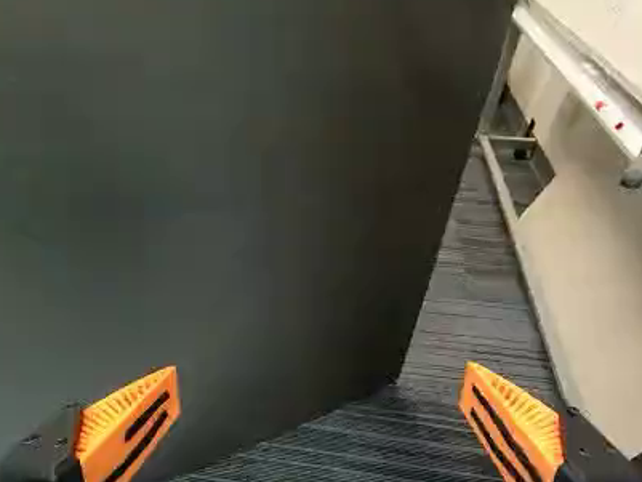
> camera to pixel (607,453) distance pls
[A] 8 inches
[B] 4 inches
B
> I'd like the distance from the camera to pixel (345,370).
[A] 151 inches
[B] 35 inches
[C] 73 inches
B
> Depth to pixel (213,393), please.
[A] 28 inches
[B] 9 inches
[C] 16 inches
[D] 5 inches
A
> Is it pixel (365,245) or pixel (524,413) that's closer to the camera?
[A] pixel (524,413)
[B] pixel (365,245)
A
> I need the actual distance from pixel (345,370) to pixel (506,268), not the on-screen one.
[A] 37 inches
[B] 23 inches
A
> What is the depth value of pixel (274,282)?
[A] 13 inches
[B] 24 inches
[C] 45 inches
[D] 7 inches
B
